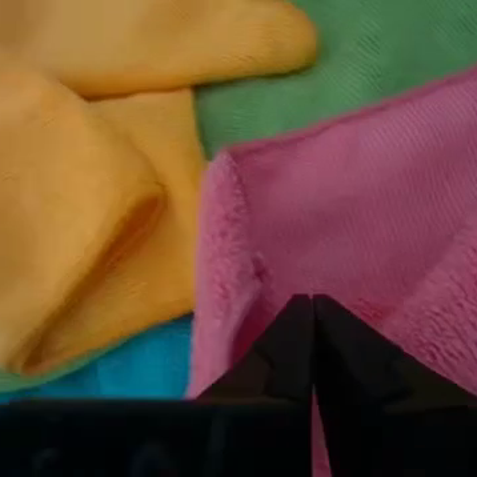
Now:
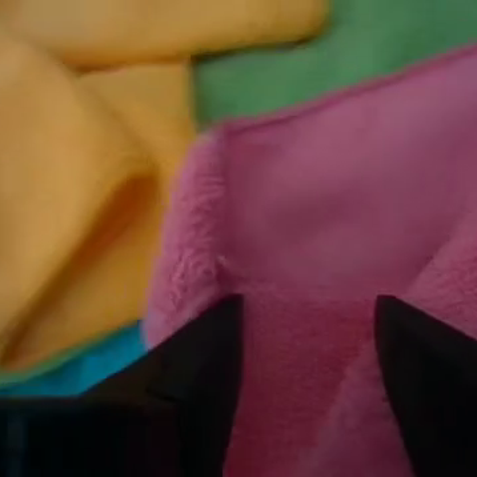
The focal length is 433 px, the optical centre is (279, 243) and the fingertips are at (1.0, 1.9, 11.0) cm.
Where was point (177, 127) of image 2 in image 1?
[185, 150]
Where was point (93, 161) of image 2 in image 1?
[110, 181]
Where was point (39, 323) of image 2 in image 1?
[58, 330]
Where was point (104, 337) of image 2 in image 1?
[119, 342]
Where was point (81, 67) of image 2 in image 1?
[92, 96]
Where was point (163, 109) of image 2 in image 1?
[170, 134]
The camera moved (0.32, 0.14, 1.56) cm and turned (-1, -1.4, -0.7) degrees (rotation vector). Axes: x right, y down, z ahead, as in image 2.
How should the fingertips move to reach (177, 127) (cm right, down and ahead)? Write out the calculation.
In image 1: (185, 150)
Lens distortion: small
With the camera's turn undone = (185, 150) rotated by (1, 1.4, 0.7) degrees = (197, 141)
Parallax in x = 197 − 177 = 20 px
Pixels from centre = 197 − 279 = -82 px
Depth = (focal length × move right − pixels from centre × move ahead) ÷ parallax = (433 × 0.32 − (-82) × 1.56) ÷ 20 = (138.56 − (-127.92)) ÷ 20 = 266.48 ÷ 20 = 13.3 cm
Right of the camera = (x − centre x) × depth ÷ focal length = (177 − 279) × 13.3 ÷ 433 = -3.1 cm
Down from the camera = (y − centre y) × depth ÷ focal length = (127 − 243) × 13.3 ÷ 433 = -3.6 cm
From the fingertips = (right, down, depth) − fingertips = (-3.1, -3.6, 13.3) − (1.0, 1.9, 11.0) = (-4.1, -5.5, 2.3) cm
Between the fingers? no
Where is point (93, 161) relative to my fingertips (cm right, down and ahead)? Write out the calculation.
In image 1: (110, 181)
Lens distortion: small
With the camera's turn undone = (110, 181) rotated by (1, 1.4, 0.7) degrees = (122, 172)
Parallax in x = 122 − 93 = 29 px
Pixels from centre = 122 − 279 = -157 px
Depth = (focal length × move right − pixels from centre × move ahead) ÷ parallax = (433 × 0.32 − (-157) × 1.56) ÷ 29 = (138.56 − (-244.92)) ÷ 29 = 383.48 ÷ 29 = 13.2 cm
Right of the camera = (x − centre x) × depth ÷ focal length = (93 − 279) × 13.2 ÷ 433 = -5.7 cm
Down from the camera = (y − centre y) × depth ÷ focal length = (161 − 243) × 13.2 ÷ 433 = -2.5 cm
From the fingertips = (right, down, depth) − fingertips = (-5.7, -2.5, 13.2) − (1.0, 1.9, 11.0) = (-6.7, -4.4, 2.2) cm
Between the fingers? no
